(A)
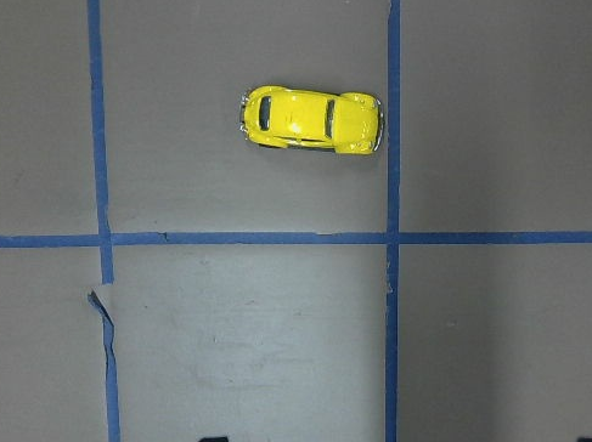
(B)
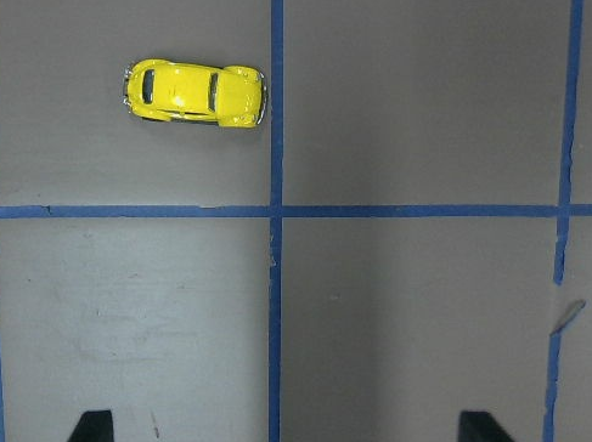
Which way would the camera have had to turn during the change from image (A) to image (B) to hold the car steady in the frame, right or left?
Left.

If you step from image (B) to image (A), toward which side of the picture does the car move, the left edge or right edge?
Right edge.

